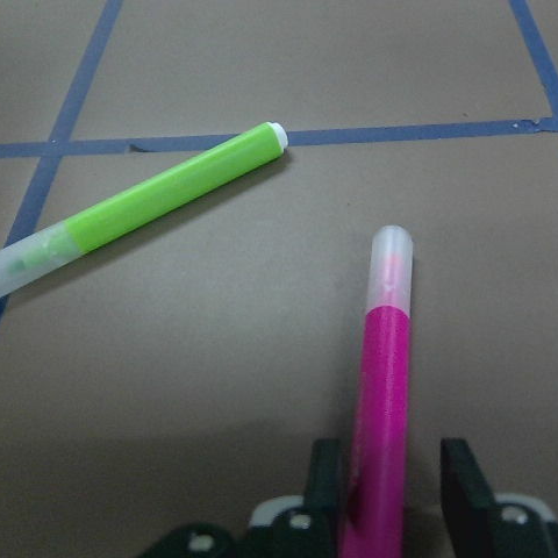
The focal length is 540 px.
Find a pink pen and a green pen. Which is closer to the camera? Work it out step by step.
Pink pen: at (372, 529), depth ~ 14.1 cm
Green pen: at (26, 260), depth ~ 20.2 cm
Compare the depths: 14.1 < 20.2
Answer: pink pen
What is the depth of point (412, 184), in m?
0.234
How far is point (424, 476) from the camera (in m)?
0.164
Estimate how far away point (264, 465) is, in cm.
16.8
